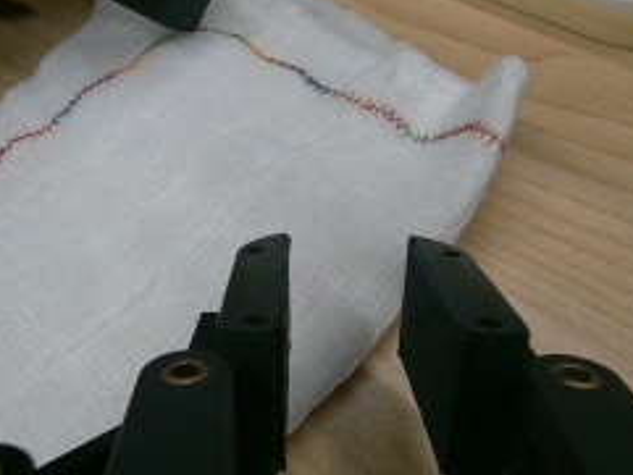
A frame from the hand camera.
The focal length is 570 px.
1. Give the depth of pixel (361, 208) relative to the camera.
Around 145 mm.
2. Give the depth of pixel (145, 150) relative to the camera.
Around 164 mm.
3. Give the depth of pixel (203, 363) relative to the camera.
Around 70 mm.
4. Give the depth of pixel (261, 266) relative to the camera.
Around 91 mm.
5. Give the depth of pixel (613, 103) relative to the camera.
Around 164 mm.
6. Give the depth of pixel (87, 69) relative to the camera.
Around 192 mm.
